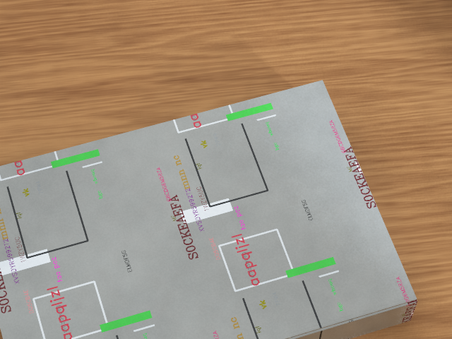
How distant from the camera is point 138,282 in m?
0.619

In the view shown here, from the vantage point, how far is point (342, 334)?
0.624 m

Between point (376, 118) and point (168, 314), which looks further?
point (376, 118)

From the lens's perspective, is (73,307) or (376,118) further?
(376,118)

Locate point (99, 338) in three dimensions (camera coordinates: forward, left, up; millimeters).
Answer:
(605, 59, -79)

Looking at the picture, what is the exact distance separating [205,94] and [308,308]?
0.146 m

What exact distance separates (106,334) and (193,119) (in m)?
0.124

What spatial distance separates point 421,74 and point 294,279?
0.155 meters

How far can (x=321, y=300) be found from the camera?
616 millimetres

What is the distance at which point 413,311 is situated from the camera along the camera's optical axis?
24.71 inches

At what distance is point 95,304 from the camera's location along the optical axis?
2.012 ft

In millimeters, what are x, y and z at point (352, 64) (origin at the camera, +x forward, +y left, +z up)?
(712, -69, 58)

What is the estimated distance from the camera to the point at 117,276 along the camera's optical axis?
24.43 inches

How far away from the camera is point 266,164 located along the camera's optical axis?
25.69 inches

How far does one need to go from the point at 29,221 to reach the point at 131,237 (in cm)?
5.1

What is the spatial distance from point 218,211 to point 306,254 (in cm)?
4.9

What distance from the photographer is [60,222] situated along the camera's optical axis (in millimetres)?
634

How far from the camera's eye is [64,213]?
2.089 ft

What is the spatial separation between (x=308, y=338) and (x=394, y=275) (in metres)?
0.052

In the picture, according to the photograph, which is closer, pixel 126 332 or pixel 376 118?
pixel 126 332

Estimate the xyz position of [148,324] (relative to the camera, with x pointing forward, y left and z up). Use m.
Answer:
(0.609, 0.036, -0.073)
